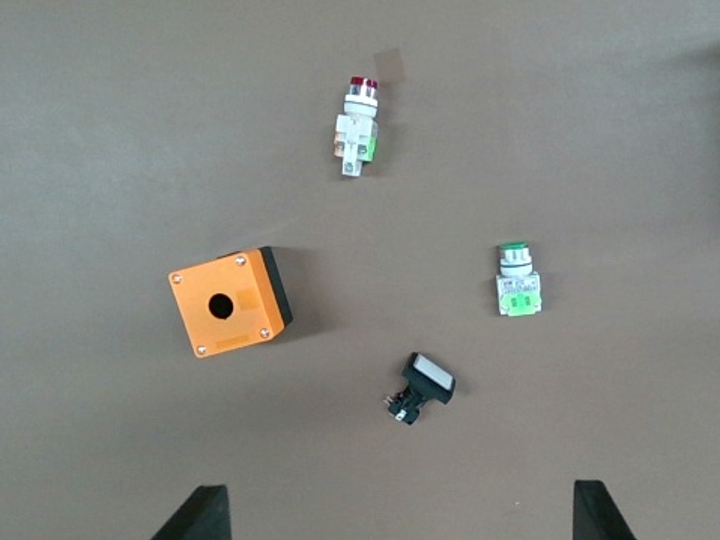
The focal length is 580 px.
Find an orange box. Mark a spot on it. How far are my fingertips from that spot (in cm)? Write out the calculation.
Where the fingertips would meet: at (405, 496), depth ≈ 16.4 cm
Orange box: at (232, 300), depth ≈ 48.6 cm
Ahead = object depth − fingertip depth = 48.6 − 16.4 = 32.2 cm
Right of the fingertips ≈ -16.5 cm
Down from the fingertips ≈ -4.2 cm
Total distance = √(ahead² + right² + down²) = √(32.2² + (-16.5)² + (-4.2)²) = 36.4 cm
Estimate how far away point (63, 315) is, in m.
0.559
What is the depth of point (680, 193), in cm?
52.8
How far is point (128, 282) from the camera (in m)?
0.553
